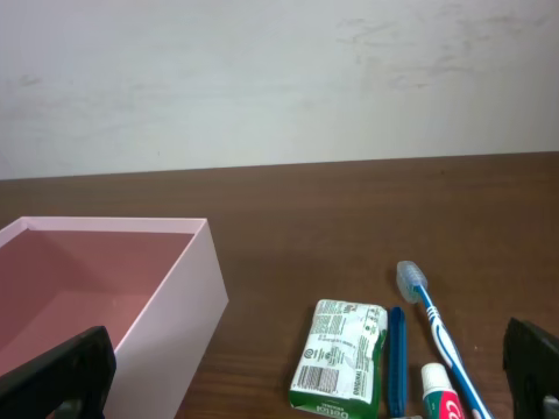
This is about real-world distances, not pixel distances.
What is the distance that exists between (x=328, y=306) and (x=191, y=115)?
0.436 metres

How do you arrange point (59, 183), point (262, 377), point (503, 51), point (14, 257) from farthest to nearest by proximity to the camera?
1. point (59, 183)
2. point (503, 51)
3. point (14, 257)
4. point (262, 377)

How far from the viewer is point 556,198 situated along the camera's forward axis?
443 millimetres

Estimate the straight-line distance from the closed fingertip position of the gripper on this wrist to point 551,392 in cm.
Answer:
5.5

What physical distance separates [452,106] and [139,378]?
1.748 feet

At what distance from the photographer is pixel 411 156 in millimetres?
597

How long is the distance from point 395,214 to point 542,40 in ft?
1.031

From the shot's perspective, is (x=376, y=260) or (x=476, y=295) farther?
(x=376, y=260)

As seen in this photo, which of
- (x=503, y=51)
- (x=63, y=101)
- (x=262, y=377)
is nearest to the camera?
(x=262, y=377)

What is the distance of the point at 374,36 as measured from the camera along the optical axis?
1.698 ft

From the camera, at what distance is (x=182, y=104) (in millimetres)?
612

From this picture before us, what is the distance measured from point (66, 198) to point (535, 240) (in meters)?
0.663

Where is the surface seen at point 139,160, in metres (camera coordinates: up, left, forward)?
(0.088, 0.249, 0.680)

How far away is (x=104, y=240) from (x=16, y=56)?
455 millimetres

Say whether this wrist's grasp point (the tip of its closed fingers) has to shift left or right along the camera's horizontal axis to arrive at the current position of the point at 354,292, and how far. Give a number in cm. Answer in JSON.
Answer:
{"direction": "right", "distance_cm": 6.7}

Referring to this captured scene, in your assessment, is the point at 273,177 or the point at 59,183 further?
the point at 59,183

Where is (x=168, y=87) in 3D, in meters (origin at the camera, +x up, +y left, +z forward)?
(0.192, 0.175, 0.602)

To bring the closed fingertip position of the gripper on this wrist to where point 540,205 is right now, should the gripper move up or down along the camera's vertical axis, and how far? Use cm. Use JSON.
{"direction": "up", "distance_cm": 3.9}

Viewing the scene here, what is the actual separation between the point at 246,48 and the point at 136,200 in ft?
0.924

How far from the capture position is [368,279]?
36.2 centimetres

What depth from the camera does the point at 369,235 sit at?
426 mm

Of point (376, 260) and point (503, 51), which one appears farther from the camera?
point (503, 51)

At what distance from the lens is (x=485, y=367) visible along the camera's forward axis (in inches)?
10.40

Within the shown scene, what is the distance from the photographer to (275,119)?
601 mm

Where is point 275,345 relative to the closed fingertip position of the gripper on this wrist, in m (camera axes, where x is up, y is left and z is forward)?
(-0.076, 0.006, 0.214)

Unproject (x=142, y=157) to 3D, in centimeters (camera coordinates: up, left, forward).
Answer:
(9.2, 24.1, 67.6)

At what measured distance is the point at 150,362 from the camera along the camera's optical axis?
0.235 metres
